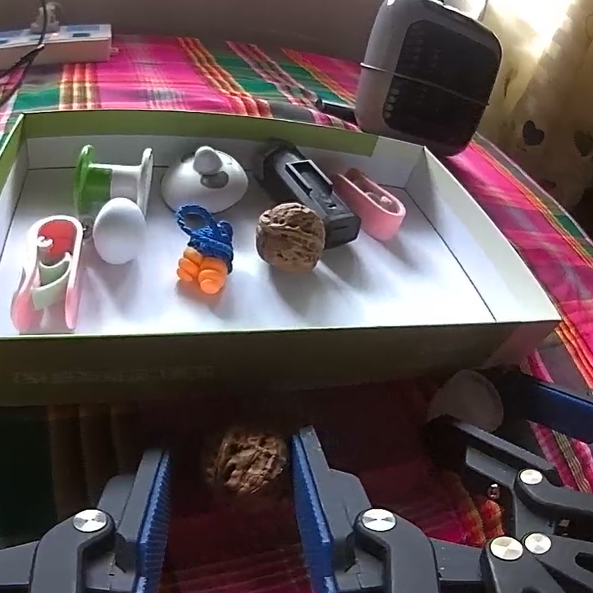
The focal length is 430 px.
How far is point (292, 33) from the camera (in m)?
0.524
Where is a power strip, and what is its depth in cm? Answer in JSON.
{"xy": [78, 40], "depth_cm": 31.8}
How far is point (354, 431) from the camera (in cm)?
14.4
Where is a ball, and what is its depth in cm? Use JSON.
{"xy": [117, 226], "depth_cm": 15.5}
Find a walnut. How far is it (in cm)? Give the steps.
Position in the image: (288, 233)
Opposite edges: (256, 232), (324, 242)
Apparent size = sqrt((324 - 256)**2 + (242 - 232)**2) = 69 px
Physical size ~ 2.8 cm
Depth = focal length * physical size / apparent size = 430 * 2.8 / 69 = 17.4 cm
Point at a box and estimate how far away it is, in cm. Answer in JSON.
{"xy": [443, 296], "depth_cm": 20.1}
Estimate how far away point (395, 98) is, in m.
0.284
